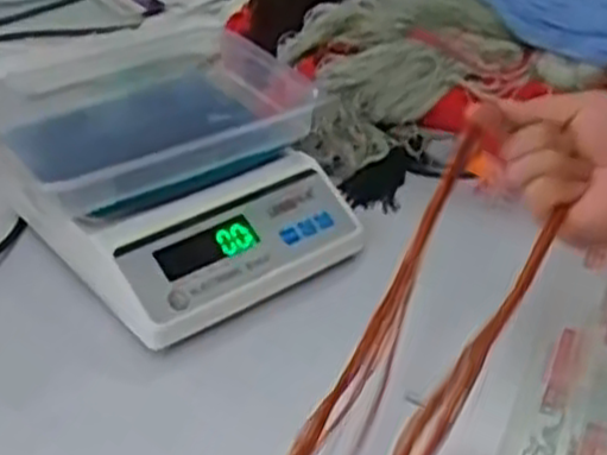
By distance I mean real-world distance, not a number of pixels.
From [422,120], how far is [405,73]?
0.150 ft

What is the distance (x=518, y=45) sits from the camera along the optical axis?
2.494 ft

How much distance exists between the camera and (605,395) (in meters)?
0.574

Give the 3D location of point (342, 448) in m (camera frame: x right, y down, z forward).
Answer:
(0.019, 0.107, 0.435)

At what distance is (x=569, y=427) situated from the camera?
55.2 centimetres

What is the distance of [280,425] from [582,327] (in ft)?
0.750

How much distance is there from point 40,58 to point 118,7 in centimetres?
15.1

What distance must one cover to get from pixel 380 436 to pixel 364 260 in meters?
0.152

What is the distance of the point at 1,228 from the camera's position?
28.19 inches

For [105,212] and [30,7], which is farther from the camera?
[30,7]

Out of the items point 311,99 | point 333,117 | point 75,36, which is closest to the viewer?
point 311,99

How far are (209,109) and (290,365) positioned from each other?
0.788 feet

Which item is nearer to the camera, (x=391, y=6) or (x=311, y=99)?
(x=311, y=99)

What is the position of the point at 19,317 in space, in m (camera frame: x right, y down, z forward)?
(-0.193, 0.061, 0.619)

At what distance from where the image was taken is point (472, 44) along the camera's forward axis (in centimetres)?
77.4

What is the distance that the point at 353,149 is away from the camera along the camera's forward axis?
776mm

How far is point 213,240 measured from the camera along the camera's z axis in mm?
643

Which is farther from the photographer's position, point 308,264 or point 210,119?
point 210,119

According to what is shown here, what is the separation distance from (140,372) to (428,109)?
35.7cm

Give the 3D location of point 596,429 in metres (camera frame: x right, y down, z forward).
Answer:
(0.182, 0.125, 0.551)

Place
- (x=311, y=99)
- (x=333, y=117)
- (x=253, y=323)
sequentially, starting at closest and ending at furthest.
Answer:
1. (x=253, y=323)
2. (x=311, y=99)
3. (x=333, y=117)

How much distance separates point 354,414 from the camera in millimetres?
440

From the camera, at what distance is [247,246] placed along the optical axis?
652 mm
